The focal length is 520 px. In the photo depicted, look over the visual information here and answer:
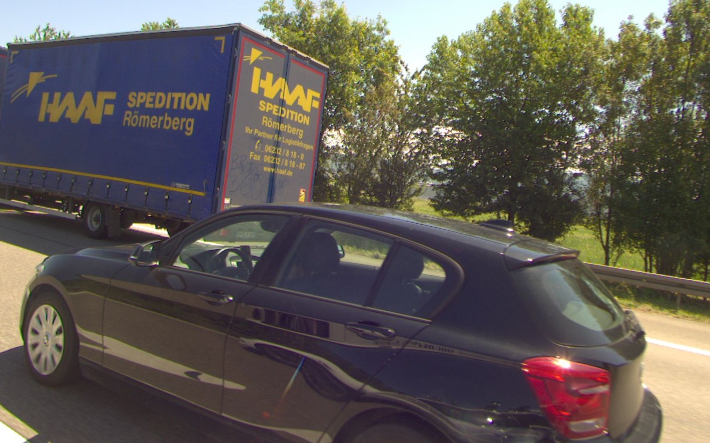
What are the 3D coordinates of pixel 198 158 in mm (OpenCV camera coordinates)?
(-2630, -1025, 8931)

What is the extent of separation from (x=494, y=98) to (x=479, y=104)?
53cm

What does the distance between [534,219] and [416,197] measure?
5.95 metres

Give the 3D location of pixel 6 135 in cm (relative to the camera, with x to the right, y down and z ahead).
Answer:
(-834, -199, 1283)

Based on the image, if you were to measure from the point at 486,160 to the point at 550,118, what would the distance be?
2456 mm

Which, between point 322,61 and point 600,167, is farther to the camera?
point 600,167

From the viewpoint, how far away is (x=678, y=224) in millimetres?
13736

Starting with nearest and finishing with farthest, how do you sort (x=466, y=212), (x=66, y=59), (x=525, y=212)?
(x=66, y=59)
(x=525, y=212)
(x=466, y=212)

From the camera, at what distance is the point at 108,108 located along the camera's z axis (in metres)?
10.5

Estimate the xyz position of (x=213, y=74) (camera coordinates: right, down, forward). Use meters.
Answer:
(-2.38, -2.40, 8.86)

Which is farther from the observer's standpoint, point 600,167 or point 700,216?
point 600,167

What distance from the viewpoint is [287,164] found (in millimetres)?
8723

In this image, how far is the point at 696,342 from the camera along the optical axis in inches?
312

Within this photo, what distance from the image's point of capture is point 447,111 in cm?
2019

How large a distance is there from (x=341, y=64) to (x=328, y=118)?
1.03 metres

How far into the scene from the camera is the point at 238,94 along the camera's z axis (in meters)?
8.49

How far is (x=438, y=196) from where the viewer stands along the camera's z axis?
19.0 m

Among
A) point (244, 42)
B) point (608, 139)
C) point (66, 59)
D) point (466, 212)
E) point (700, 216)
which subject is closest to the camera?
point (244, 42)

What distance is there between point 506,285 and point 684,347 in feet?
20.8

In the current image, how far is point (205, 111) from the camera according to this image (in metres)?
8.94

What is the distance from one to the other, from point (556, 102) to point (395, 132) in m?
6.05

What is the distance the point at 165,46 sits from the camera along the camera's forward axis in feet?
31.6
